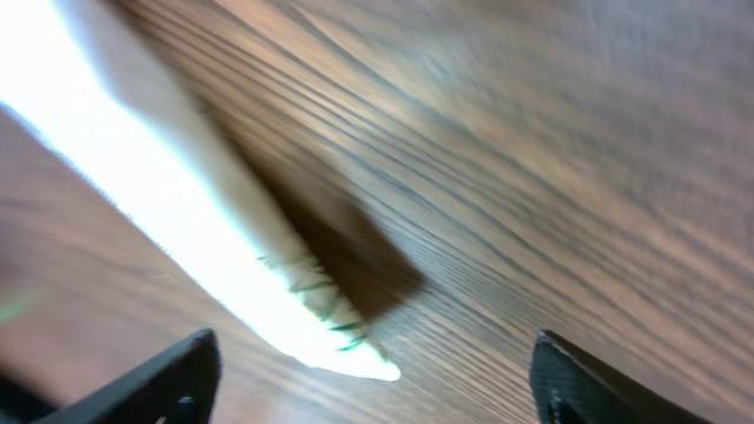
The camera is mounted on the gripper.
[request] how far in front of the tool tip is the cream Pantene tube @ (87, 86), along the approach
Answer in inches. Reply in plain English.
[reply] It's 2.9 inches.
[request] What lateral correction lines the TCP up with the cream Pantene tube @ (87, 86)? Answer in inches. Reply in plain English.
[reply] 4.1 inches left, roughly.
[request] Vertical misalignment, gripper frame, to the cream Pantene tube @ (87, 86): how much and which way? Answer in inches. Reply in plain English.
[reply] Should be 2.2 inches up.
